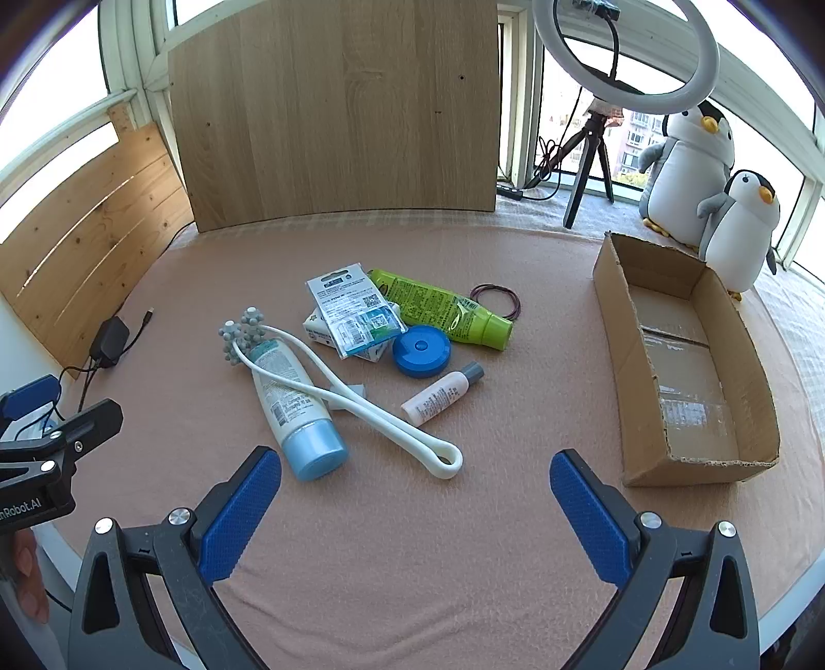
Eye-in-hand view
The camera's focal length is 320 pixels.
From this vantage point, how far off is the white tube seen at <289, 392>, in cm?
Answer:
~23.2 centimeters.
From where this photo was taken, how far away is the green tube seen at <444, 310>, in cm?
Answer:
~28.9 centimeters.
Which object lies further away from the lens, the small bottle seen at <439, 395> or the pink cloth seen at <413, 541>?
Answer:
The small bottle.
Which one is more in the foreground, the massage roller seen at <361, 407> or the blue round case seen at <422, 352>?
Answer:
The massage roller.
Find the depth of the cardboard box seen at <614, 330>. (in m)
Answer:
~0.258 meters.
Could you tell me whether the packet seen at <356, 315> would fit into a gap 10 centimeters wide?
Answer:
Yes.
